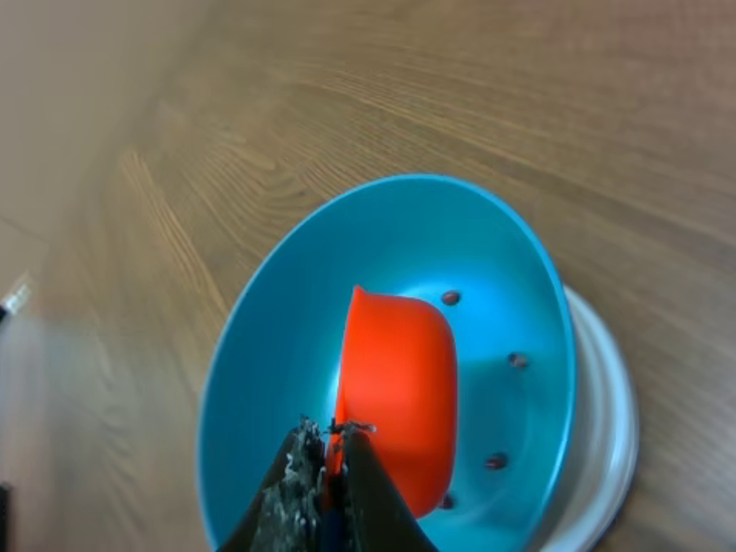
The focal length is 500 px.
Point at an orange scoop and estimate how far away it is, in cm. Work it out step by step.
Pixel: (398, 383)
Endpoints: (338, 398), (456, 406)
Size in pixels = √((456 - 338)² + (406 - 398)²) = 118 px
True size ≈ 3.0 cm
Distance = focal length · true size / size in pixels = 500 · 3.0 / 118 = 12.7 cm
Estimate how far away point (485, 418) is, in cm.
20.3
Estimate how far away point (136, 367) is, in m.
0.50
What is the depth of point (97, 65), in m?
0.78
